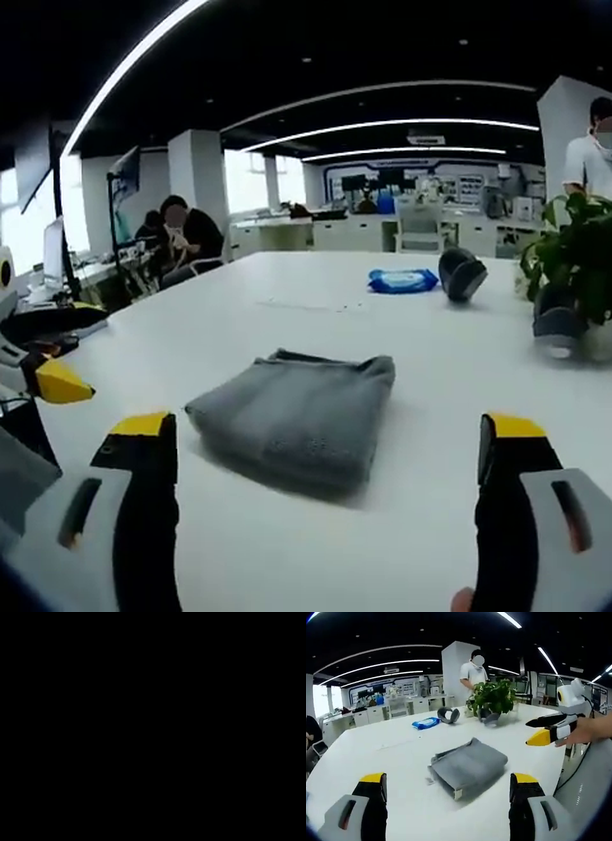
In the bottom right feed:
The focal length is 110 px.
(1) What's farther from the viewpoint: the white desk at x=367, y=748 or the point at x=464, y=679?
Solution: point at x=464, y=679
(2) For my depth test, please say which of the point at x=389, y=721 and the point at x=486, y=787 is the farther object.
Solution: point at x=389, y=721
(3) How far is the point at x=452, y=689 from me, looking through this camera (metres)? Digits only.
Solution: 3.560
